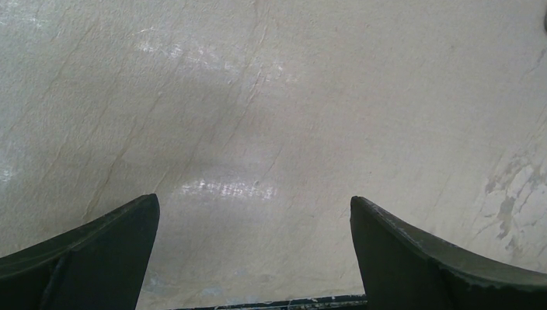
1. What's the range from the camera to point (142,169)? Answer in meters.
I'd say 0.169m.
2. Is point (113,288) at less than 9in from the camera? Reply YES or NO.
YES
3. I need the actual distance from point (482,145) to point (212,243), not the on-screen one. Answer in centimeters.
Roughly 25.1cm.
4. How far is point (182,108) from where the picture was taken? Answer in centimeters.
It's about 17.1cm away.
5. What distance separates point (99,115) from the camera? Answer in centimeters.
Maybe 15.4cm.
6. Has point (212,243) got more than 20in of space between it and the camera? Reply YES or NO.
NO
